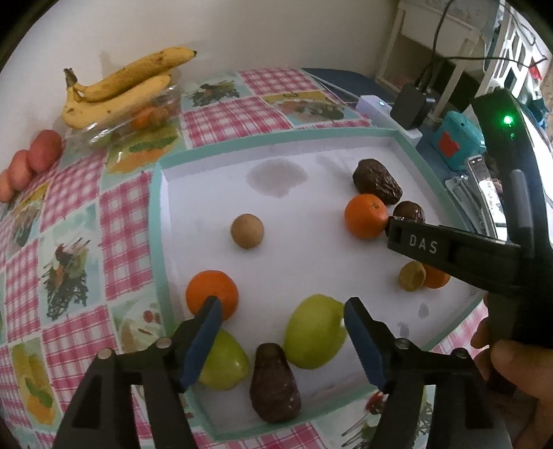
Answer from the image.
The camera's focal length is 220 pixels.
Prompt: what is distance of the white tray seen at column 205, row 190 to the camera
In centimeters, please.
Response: The white tray seen at column 205, row 190 sits about 19.6 cm away.

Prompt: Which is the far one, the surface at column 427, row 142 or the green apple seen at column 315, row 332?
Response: The surface at column 427, row 142 is the more distant one.

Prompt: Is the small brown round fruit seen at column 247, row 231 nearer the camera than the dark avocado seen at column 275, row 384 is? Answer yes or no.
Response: No

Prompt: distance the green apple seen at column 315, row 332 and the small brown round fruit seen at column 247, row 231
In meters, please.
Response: approx 0.083 m

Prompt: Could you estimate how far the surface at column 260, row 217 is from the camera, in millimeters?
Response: 186 mm or so.

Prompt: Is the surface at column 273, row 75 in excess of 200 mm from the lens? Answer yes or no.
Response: Yes

